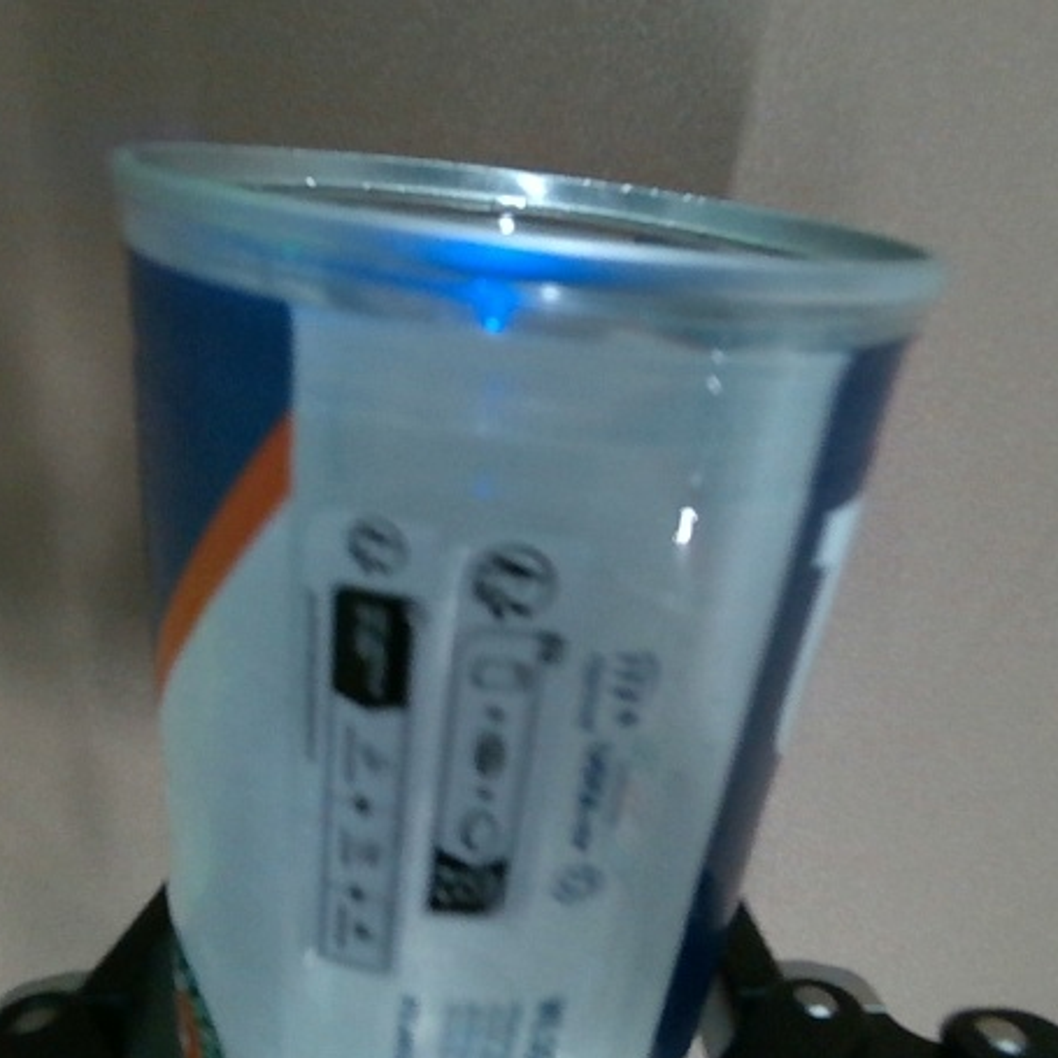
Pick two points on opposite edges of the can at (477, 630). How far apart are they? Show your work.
Real size ≈ 7.4 cm
Endpoints: (159, 630), (817, 630)
Apparent size = 817 - 159 = 658 px
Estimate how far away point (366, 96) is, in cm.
13.7
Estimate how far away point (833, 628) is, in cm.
16.8
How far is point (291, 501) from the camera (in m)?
0.082
